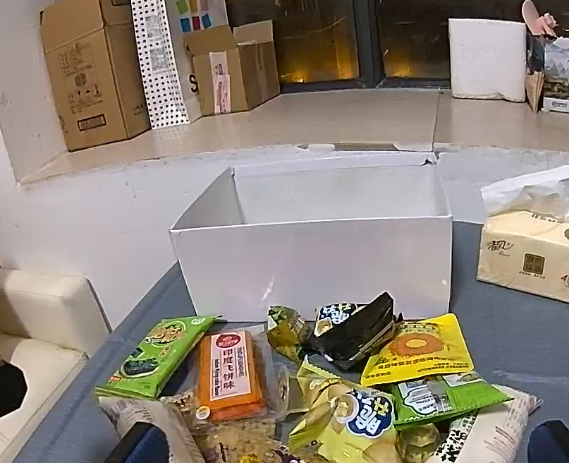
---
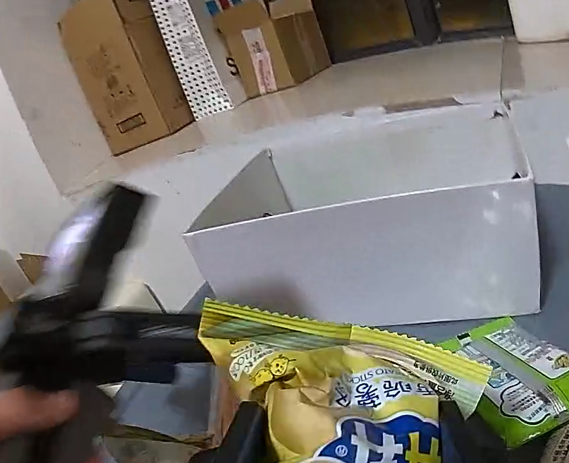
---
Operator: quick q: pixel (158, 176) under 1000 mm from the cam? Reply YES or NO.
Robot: YES.
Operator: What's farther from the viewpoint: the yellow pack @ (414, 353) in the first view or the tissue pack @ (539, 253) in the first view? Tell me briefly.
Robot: Looks like the tissue pack.
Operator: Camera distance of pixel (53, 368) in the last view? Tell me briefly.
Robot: Looks like 168 mm.
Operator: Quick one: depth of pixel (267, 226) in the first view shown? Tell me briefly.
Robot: Roughly 417 mm from the viewpoint.
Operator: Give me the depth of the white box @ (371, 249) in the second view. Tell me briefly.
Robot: 317 mm or so.
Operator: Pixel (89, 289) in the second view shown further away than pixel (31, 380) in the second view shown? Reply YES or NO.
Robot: YES.
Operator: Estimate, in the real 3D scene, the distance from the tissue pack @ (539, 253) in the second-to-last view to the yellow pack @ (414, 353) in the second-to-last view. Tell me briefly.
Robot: I'd say 202 mm.
